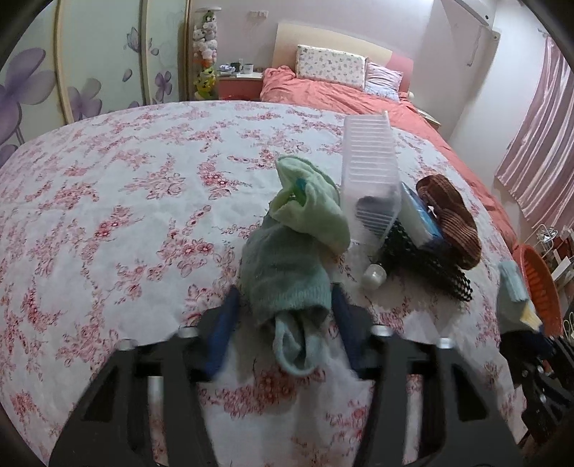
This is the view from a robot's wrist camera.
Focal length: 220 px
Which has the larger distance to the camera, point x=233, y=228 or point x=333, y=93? Point x=333, y=93.
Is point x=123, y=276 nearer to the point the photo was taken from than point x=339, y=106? Yes.
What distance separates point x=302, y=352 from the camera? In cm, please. 9.4 cm.
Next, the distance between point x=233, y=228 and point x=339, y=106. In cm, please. 141.2 cm.
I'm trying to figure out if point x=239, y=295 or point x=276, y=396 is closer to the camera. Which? Point x=276, y=396.
